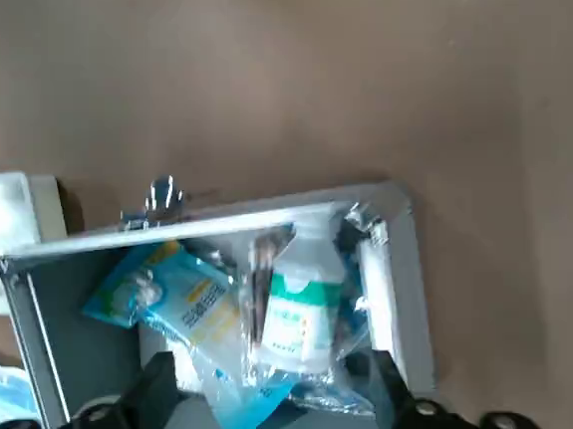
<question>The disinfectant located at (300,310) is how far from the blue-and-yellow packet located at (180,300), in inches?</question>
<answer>About 4.4 in.</answer>
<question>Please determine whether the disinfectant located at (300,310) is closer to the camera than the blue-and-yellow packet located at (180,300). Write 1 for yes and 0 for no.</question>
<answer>1</answer>
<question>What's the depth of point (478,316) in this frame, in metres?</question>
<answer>About 0.256 m.</answer>
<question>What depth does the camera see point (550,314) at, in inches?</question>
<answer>About 9.4 in.</answer>
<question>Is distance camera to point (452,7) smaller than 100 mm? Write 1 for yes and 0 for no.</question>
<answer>0</answer>
